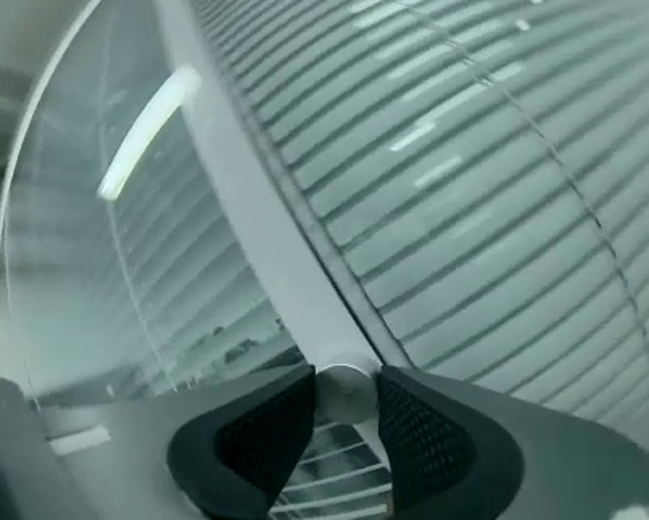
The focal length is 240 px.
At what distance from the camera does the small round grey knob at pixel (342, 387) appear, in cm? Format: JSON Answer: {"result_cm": 9.9}
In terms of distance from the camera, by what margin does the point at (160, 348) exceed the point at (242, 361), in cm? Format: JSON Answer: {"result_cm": 3.2}
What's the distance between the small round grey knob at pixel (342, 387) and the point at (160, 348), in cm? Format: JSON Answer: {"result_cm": 17.7}
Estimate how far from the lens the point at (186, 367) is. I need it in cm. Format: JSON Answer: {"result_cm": 17.7}
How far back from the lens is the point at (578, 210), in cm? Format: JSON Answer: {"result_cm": 8.9}
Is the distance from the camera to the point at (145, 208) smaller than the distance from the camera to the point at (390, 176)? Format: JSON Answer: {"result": false}
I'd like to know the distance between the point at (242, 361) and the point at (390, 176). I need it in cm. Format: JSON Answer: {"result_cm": 14.9}
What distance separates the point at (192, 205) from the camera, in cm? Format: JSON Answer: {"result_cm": 16.5}
